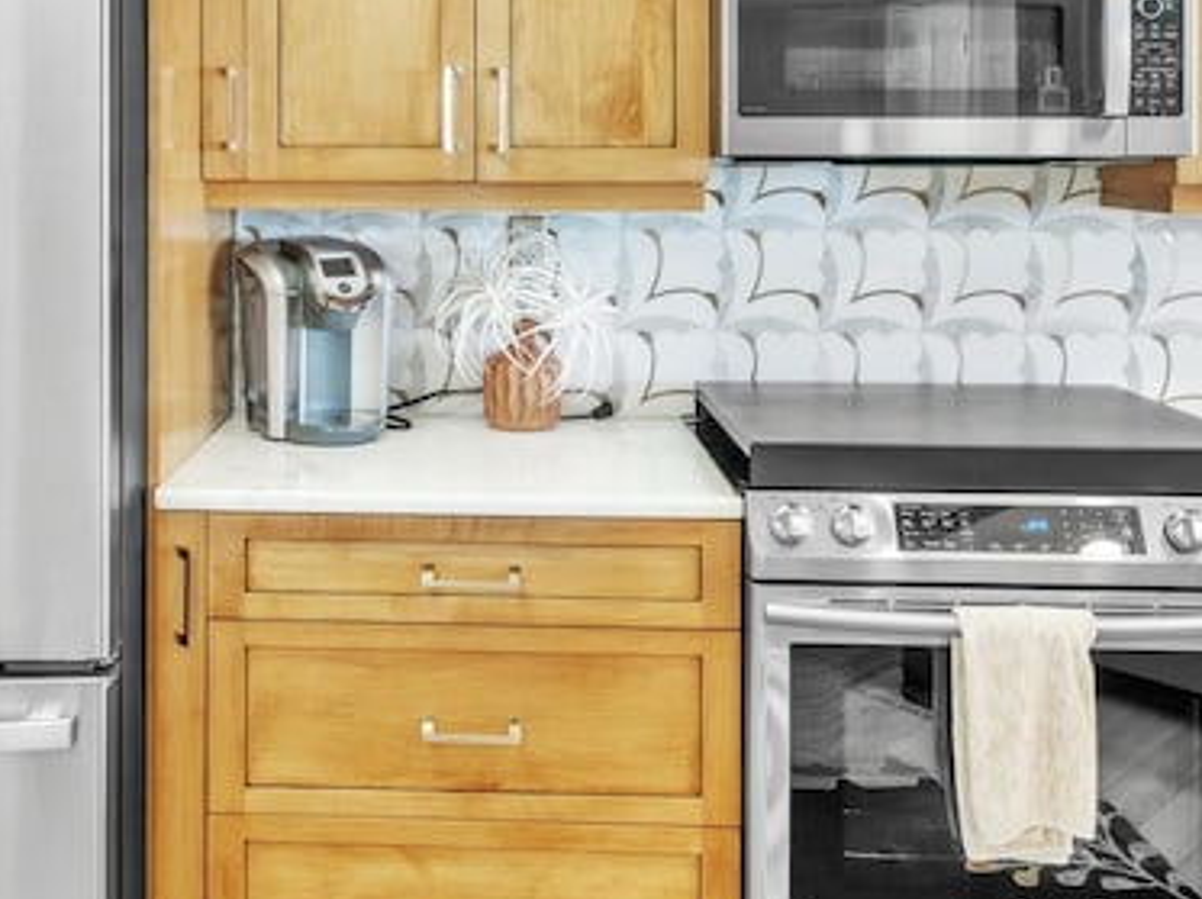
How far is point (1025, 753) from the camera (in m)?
2.05
